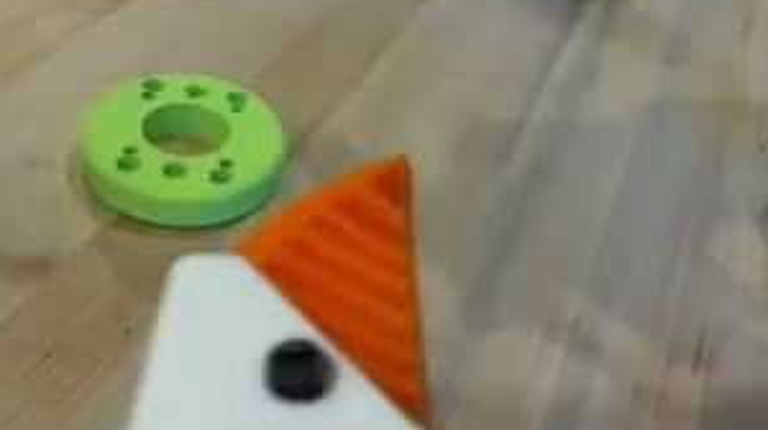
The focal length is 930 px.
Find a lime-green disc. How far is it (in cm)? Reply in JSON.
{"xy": [180, 131], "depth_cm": 42.5}
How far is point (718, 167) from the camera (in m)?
0.50
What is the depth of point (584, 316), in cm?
39.6
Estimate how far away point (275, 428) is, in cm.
10.0
